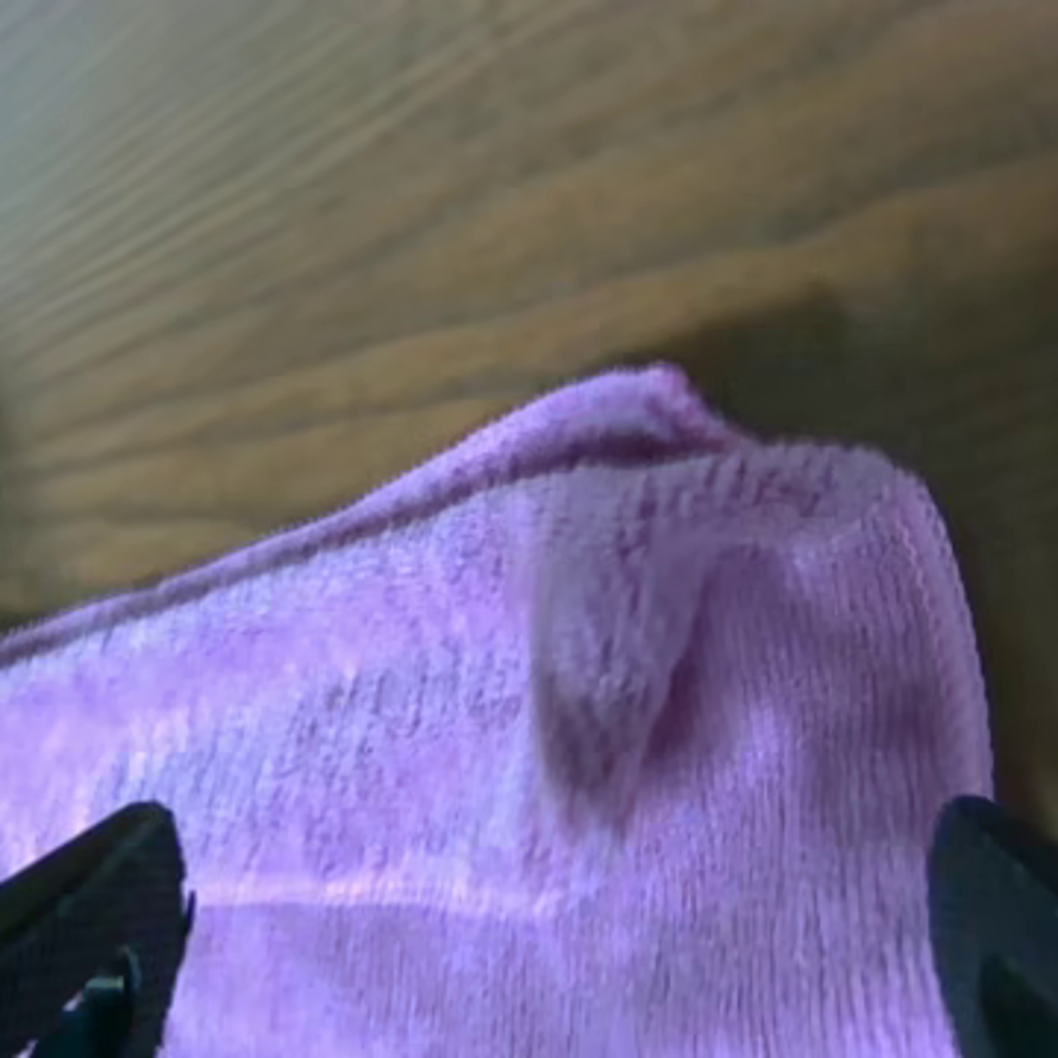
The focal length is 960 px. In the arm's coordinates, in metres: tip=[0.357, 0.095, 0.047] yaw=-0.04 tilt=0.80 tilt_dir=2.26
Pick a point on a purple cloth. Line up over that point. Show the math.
Purple cloth: pixel (548, 730)
Going straight down, the gripper lands at: (739, 812)
Gap right in the picture ~ -0.021 m
Gap up in the picture ~ 0.011 m
Picture right, in the arm's axes = (cos(yaw), sin(yaw)) = (cos(-0.04), sin(-0.04)) = (0.999, -0.040)
Picture up, in the arm's axes = (-sin(yaw), cos(yaw)) = (0.040, 0.999)
Move = gap right * picture right + gap up * picture up = -0.021 * (0.999, -0.040) + 0.011 * (0.040, 0.999) = (-0.021, 0.012) m
Target = tip + move = (0.357, 0.095) + (-0.021, 0.012) = (0.336, 0.107) m
Distance to move = sqrt((-0.021)**2 + 0.012**2) = 0.024 m
Lined up to begin with (within 0.02 m)? 0.024 >= 0.02, so no
